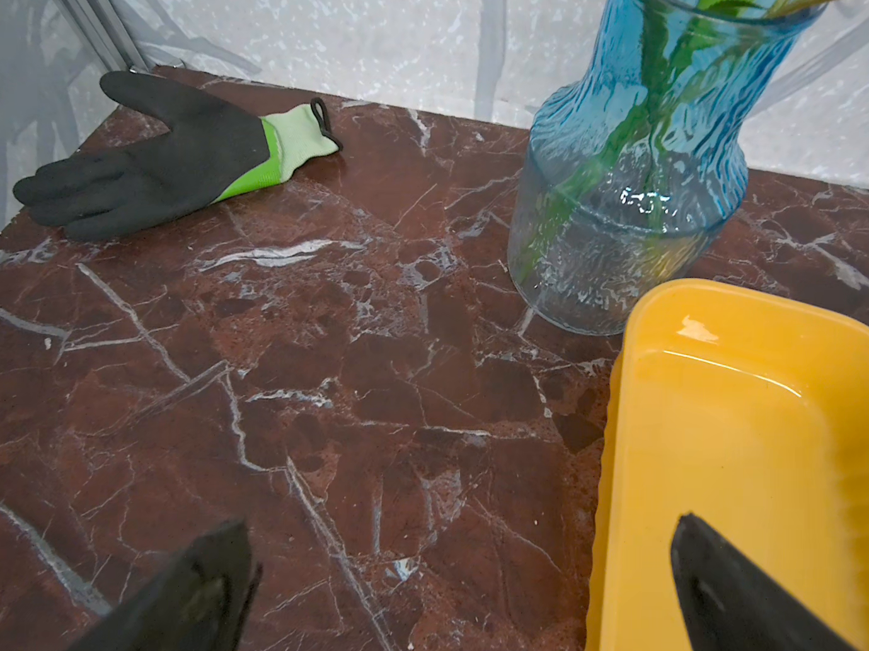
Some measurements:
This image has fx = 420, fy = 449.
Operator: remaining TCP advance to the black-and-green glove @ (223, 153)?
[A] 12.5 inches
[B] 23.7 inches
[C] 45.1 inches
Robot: A
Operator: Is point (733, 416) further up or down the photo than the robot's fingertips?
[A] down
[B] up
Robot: B
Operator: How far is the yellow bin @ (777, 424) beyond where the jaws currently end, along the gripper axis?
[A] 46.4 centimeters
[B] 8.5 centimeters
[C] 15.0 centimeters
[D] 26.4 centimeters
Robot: C
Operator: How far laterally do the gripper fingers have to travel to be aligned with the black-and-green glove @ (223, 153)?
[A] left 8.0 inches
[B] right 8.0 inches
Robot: A
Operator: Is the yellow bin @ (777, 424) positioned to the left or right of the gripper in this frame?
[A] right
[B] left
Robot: A
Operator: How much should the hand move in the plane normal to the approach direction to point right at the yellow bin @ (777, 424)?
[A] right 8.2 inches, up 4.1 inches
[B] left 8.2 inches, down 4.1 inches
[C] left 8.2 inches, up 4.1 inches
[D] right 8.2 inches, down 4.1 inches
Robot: D
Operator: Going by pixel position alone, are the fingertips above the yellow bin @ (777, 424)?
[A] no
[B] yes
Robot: A
